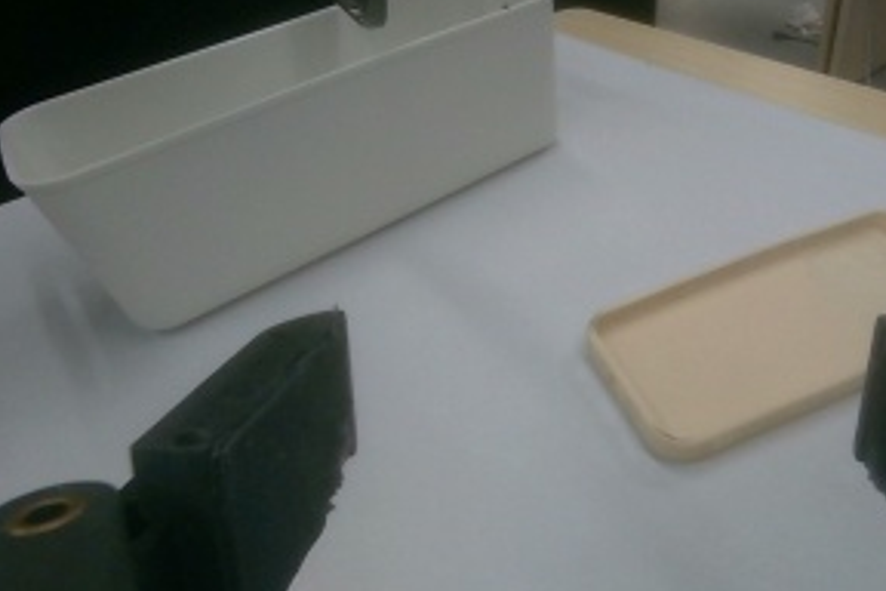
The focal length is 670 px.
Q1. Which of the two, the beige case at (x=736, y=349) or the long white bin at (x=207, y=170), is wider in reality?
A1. long white bin

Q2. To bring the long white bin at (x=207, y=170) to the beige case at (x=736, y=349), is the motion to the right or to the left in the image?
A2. right

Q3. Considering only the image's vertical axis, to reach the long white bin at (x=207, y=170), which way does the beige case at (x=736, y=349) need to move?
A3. up

